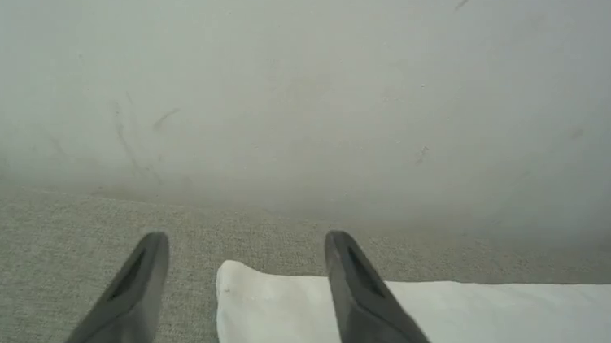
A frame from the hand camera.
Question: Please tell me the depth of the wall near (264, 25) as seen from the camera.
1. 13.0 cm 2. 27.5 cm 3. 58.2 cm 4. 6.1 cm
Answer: 2.

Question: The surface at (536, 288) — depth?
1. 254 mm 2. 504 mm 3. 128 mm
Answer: 1.

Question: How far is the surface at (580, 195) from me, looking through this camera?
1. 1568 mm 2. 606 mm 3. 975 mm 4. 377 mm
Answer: 4.

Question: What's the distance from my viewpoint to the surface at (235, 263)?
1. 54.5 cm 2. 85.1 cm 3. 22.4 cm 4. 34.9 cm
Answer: 3.

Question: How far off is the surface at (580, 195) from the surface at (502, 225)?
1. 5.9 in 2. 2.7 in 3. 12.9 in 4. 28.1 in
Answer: 2.

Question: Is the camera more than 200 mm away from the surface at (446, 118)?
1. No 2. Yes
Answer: 2.

